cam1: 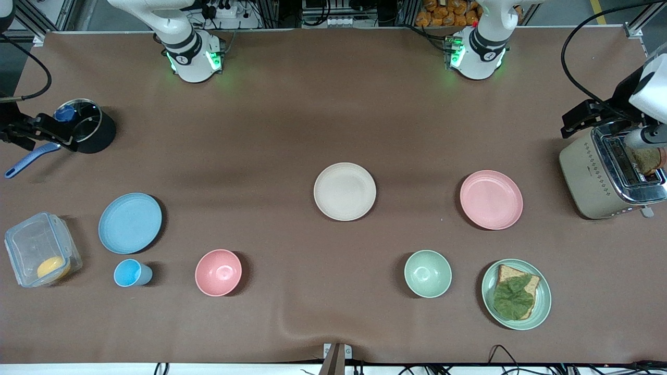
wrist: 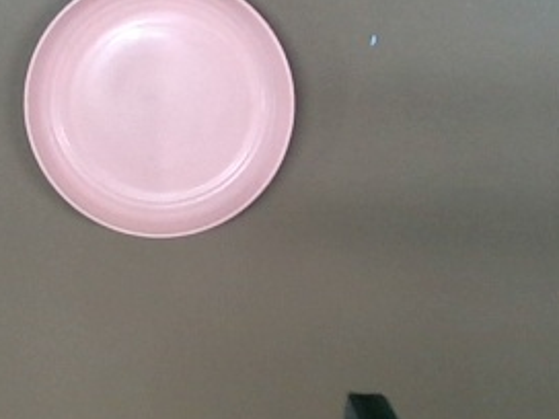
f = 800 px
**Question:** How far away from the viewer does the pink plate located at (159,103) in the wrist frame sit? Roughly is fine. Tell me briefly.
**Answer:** Roughly 0.59 meters from the viewpoint.

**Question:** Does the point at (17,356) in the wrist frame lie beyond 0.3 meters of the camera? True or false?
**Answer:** true

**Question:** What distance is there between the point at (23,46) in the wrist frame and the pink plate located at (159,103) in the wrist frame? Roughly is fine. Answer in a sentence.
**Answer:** It comes to 0.11 meters.

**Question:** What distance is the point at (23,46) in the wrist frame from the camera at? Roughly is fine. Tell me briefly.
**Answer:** Close to 0.57 meters.

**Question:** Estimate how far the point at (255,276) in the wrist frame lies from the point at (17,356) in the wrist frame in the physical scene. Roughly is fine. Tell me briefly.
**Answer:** roughly 0.21 meters

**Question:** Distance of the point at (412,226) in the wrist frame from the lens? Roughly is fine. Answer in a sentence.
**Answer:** I'd estimate 0.65 meters.

